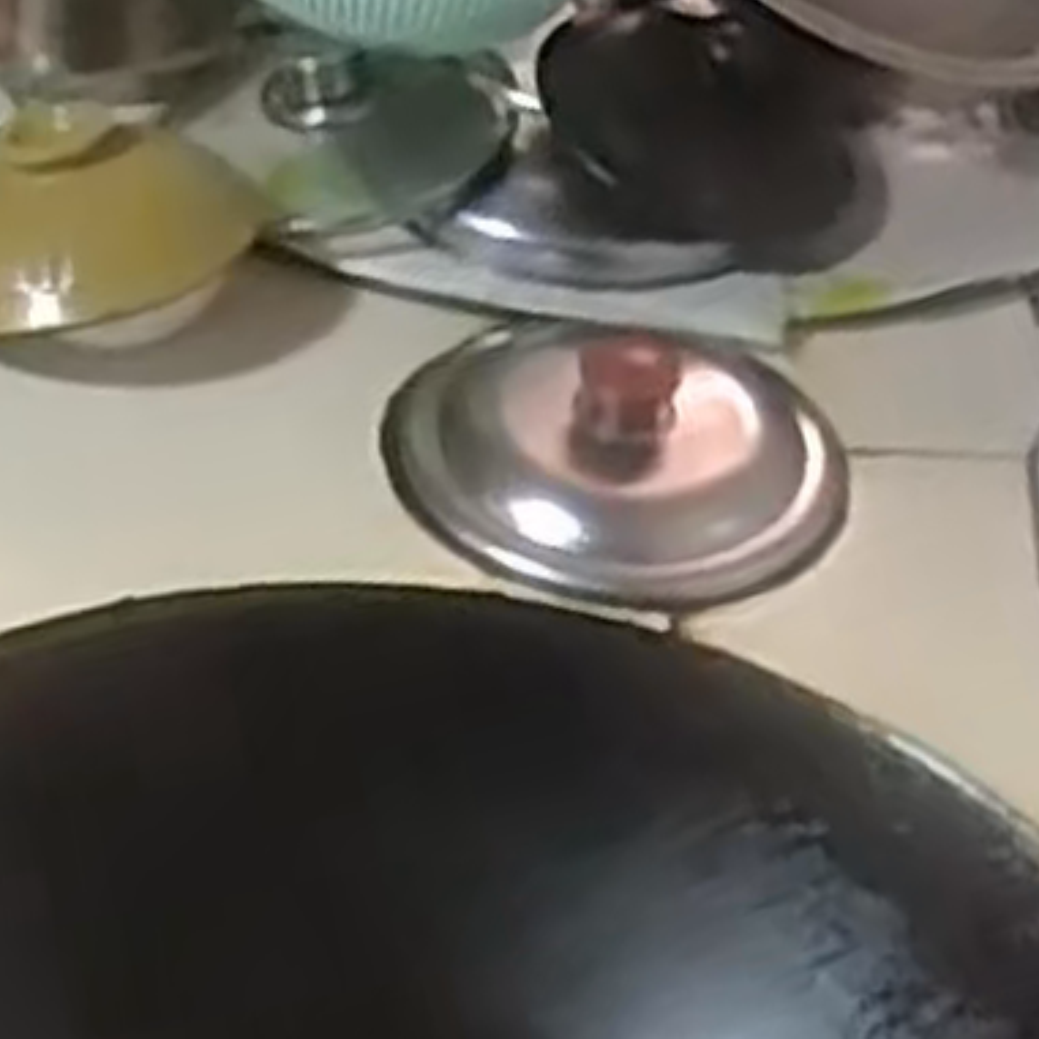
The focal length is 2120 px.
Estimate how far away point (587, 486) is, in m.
0.847
